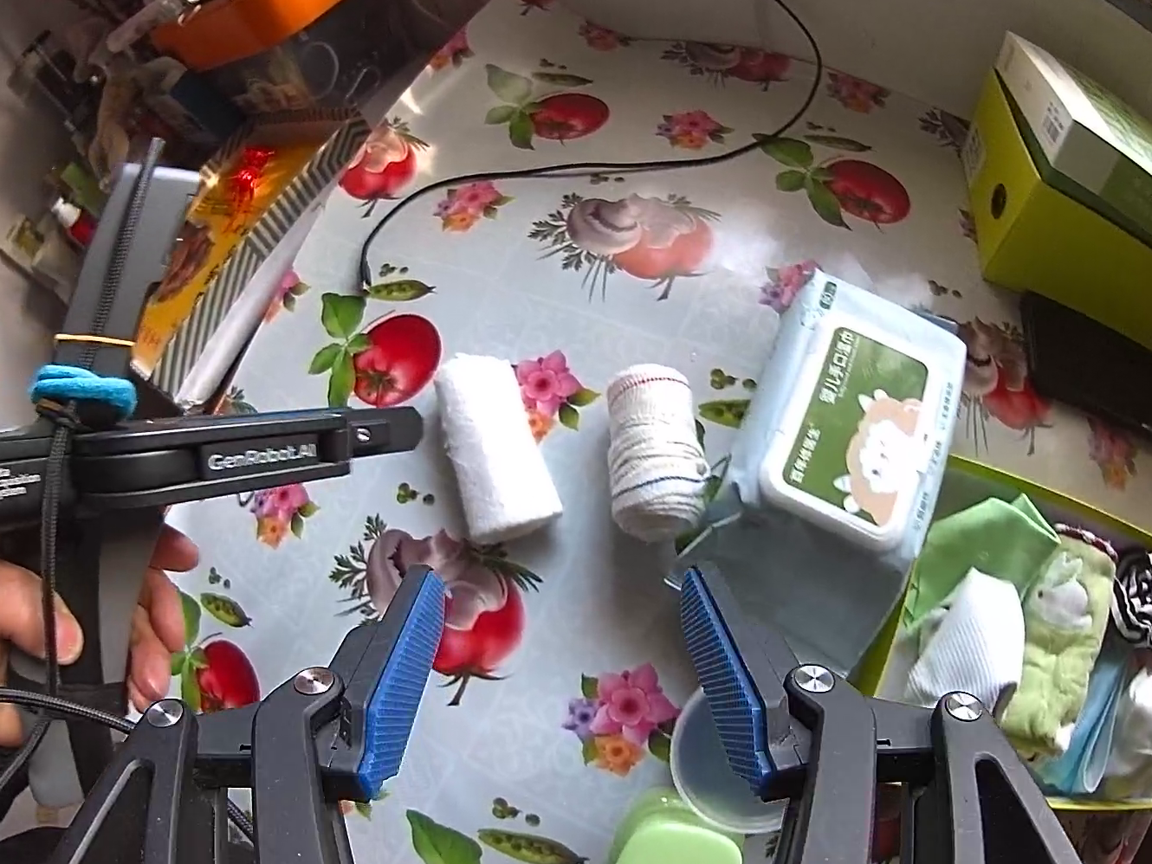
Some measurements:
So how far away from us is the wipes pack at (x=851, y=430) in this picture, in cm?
It's 18.9 cm away.
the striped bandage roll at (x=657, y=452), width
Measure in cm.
My estimate is 4.4 cm.
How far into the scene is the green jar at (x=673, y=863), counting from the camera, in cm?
I'd say 14.9 cm.
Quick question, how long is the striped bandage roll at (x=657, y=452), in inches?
3.2 in, roughly.
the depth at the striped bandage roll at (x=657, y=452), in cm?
Looks like 22.7 cm.
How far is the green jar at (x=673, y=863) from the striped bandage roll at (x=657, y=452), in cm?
Close to 17.2 cm.
